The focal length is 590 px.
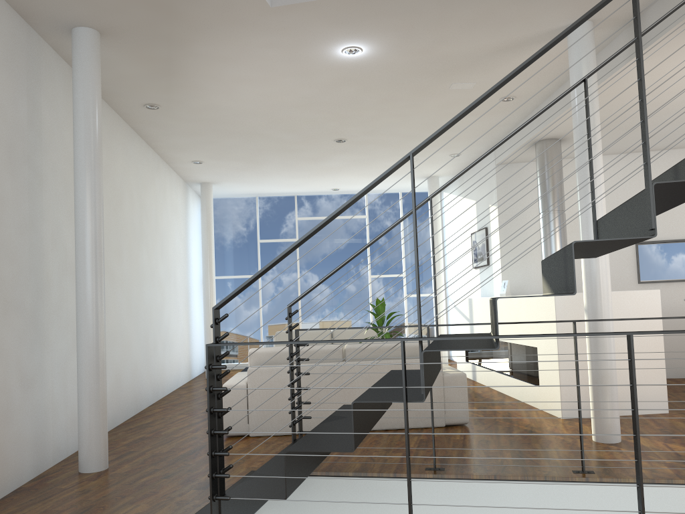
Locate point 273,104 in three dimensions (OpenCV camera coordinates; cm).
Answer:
(-54, -131, 462)

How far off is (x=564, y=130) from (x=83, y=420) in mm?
4183

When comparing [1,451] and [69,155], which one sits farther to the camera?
[69,155]

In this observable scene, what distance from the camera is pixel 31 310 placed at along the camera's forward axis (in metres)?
3.11

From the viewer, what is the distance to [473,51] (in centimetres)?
379

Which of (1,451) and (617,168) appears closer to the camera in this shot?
(1,451)

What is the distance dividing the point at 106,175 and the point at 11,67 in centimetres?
142

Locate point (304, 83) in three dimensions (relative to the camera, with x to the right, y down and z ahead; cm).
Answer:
(-27, -134, 421)

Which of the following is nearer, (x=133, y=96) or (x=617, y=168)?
(x=133, y=96)

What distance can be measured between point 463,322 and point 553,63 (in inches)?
120

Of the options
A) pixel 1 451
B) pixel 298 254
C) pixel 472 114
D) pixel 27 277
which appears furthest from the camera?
pixel 298 254

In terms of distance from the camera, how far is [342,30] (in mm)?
3416

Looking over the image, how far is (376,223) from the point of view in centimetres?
850

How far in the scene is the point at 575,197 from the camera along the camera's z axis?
5921 millimetres

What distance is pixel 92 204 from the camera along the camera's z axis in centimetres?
321

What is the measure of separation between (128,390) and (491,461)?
2.97 metres

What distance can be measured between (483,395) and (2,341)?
12.2 feet

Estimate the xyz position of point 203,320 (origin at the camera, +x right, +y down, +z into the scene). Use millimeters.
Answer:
(-1906, 661, 8105)

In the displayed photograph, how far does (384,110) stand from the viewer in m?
4.87

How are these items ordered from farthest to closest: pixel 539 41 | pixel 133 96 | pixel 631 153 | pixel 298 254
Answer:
pixel 298 254
pixel 631 153
pixel 133 96
pixel 539 41

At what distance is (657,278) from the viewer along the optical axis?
19.0 feet

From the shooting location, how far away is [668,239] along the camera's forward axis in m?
5.72

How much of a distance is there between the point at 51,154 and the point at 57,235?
1.54ft
